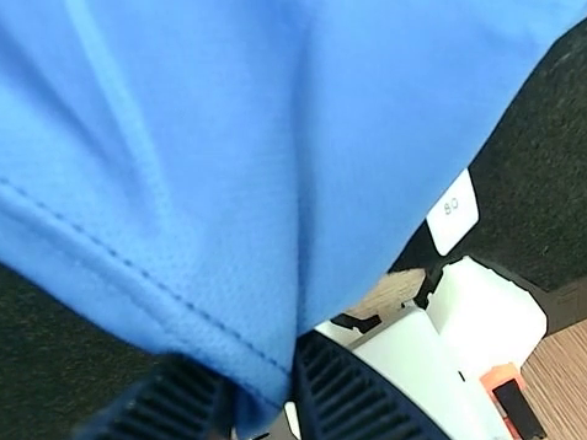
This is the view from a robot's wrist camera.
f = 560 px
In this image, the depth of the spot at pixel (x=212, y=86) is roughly 11.4 cm.
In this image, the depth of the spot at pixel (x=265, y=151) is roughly 11.9 cm.
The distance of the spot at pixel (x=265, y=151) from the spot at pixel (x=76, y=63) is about 3.9 cm.
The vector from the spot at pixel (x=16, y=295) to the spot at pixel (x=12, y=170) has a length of 6.1 cm.
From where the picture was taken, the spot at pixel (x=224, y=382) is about 10.9 cm away.
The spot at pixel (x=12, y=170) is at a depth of 11.1 cm.
